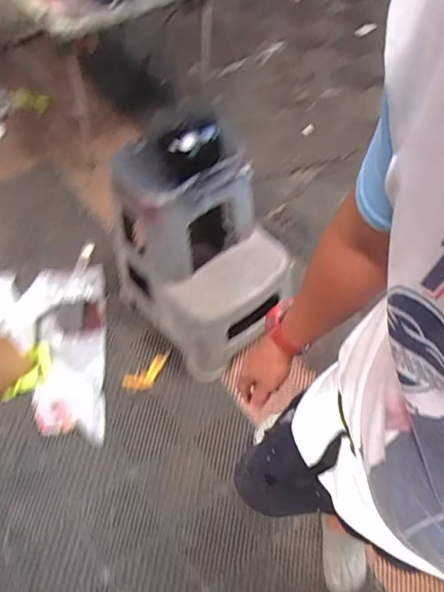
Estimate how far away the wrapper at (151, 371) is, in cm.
155.7
